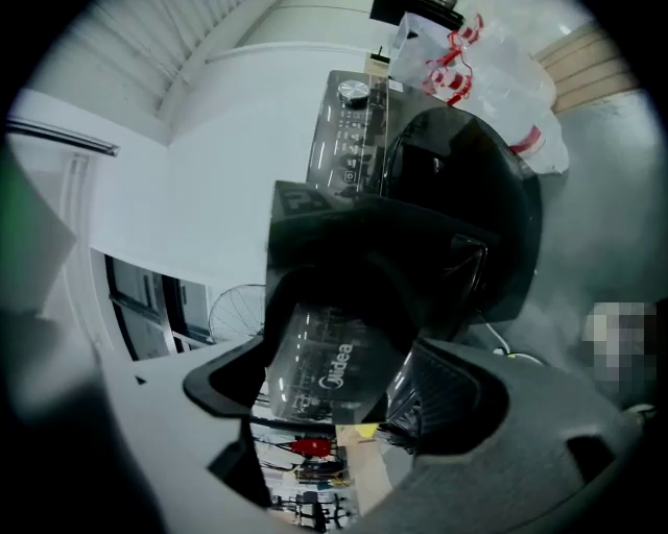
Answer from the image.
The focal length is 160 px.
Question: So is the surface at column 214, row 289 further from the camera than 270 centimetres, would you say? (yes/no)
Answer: no

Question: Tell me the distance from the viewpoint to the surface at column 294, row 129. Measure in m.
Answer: The surface at column 294, row 129 lies at roughly 0.931 metres from the camera.

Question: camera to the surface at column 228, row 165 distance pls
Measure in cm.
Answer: In this image, the depth of the surface at column 228, row 165 is roughly 94.4 centimetres.

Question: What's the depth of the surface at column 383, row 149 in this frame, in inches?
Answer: The surface at column 383, row 149 is at a depth of 10.3 inches.

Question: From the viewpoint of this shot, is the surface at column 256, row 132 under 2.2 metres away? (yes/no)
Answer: yes

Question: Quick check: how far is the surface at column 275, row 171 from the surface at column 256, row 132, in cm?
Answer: The direct distance between the surface at column 275, row 171 and the surface at column 256, row 132 works out to 38.4 centimetres.

